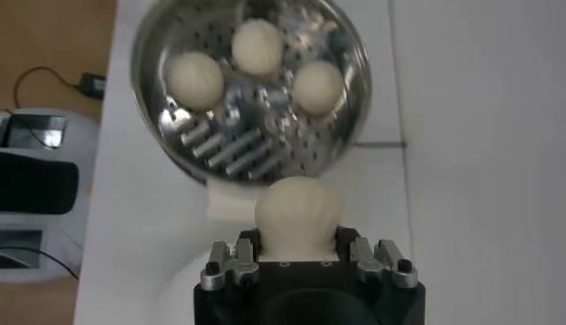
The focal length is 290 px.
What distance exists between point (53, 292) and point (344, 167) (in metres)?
1.191

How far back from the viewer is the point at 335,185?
568 mm

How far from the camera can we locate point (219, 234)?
1.700 feet

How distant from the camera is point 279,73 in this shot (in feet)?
1.421

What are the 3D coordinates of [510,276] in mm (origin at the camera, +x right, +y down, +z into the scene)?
(281, 136, 359)

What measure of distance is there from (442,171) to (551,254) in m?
0.198

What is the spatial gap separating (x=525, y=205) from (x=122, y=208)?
0.591m

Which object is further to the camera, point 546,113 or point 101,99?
point 101,99

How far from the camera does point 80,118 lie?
101.6 centimetres

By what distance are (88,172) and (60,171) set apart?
0.247 feet

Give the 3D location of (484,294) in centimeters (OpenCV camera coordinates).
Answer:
(27.4, 17.4, 39.7)

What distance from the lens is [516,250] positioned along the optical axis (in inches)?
13.91

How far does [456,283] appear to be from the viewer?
0.450m

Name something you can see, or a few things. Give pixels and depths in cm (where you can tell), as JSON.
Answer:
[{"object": "steamer", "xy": [249, 89], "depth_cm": 42.4}, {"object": "bun", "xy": [298, 216]}]

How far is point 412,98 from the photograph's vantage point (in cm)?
59.1

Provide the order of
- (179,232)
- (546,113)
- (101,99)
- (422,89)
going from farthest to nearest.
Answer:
(101,99), (422,89), (179,232), (546,113)

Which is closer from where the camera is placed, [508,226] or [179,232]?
[508,226]

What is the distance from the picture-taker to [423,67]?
1.812 feet
